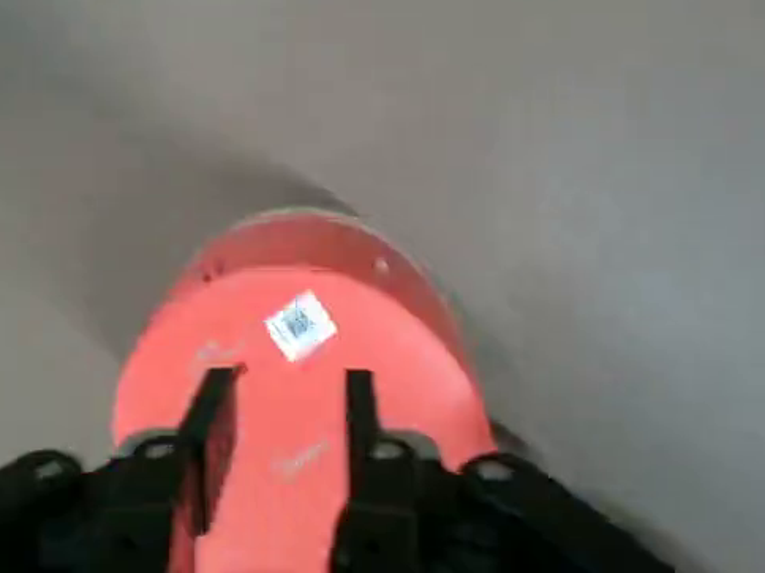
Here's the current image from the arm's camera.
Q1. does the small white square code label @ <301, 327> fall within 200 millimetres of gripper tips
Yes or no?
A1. yes

